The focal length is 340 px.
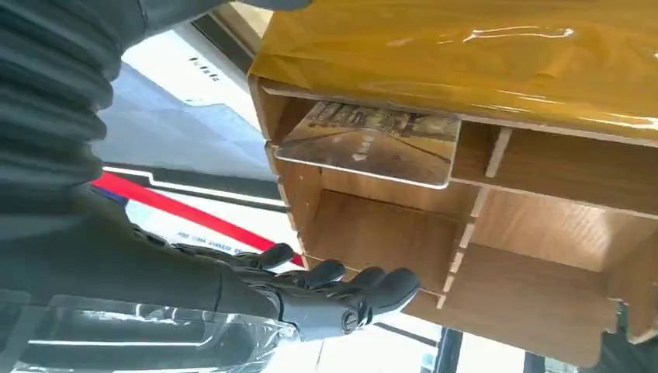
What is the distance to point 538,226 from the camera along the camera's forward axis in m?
0.209

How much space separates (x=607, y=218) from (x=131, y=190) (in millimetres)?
869

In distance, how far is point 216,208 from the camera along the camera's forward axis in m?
3.991

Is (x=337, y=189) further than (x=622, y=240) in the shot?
Yes

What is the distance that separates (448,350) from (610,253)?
11.111ft

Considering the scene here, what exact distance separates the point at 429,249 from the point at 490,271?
0.150 feet

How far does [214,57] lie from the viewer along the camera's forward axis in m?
0.210

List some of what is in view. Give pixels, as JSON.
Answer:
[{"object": "brownish card", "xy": [373, 143]}, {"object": "box", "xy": [543, 187]}]

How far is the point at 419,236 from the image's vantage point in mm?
250

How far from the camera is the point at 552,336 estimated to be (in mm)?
206

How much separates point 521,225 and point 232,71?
0.701ft

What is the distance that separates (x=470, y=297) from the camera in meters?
0.235

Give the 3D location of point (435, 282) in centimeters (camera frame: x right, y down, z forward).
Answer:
(7.3, 6.4, 22.9)

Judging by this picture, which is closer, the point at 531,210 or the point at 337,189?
the point at 531,210

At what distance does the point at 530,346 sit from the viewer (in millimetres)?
208

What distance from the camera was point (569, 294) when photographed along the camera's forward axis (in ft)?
0.701

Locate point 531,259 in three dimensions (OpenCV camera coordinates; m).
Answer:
(0.141, 0.049, 0.232)
